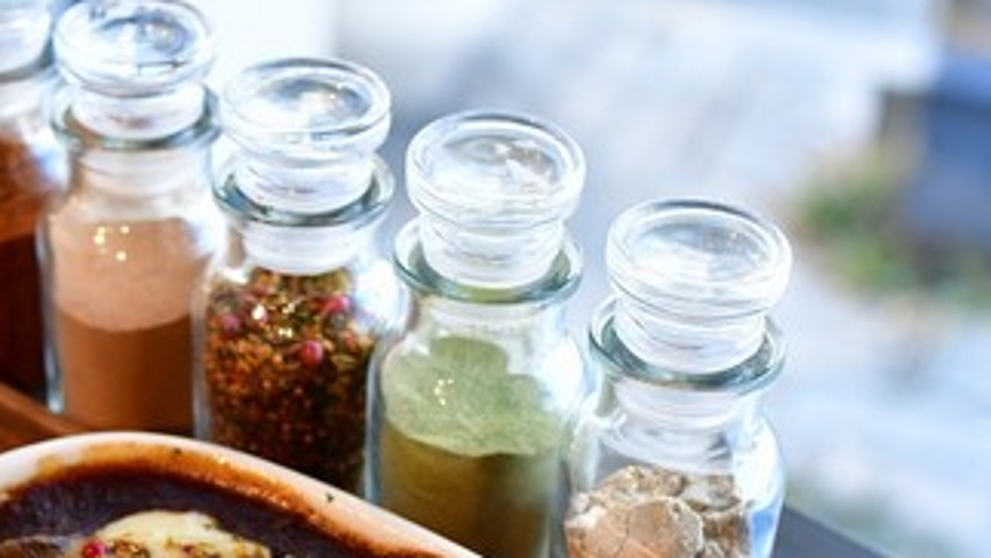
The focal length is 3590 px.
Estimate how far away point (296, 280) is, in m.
0.768
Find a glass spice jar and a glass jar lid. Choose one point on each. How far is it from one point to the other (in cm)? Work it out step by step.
Glass spice jar: pixel (682, 443), depth ≈ 72.5 cm
Glass jar lid: pixel (495, 194), depth ≈ 72.1 cm
Gap across the image ≈ 6.3 cm
Depth gap = 72.5 − 72.1 = 0.4 cm
Straight-line distance = √(gap across the image² + depth gap²) = √(6.3² + 0.4²) = 6.3 cm
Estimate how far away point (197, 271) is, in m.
0.796
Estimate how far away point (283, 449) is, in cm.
78.3
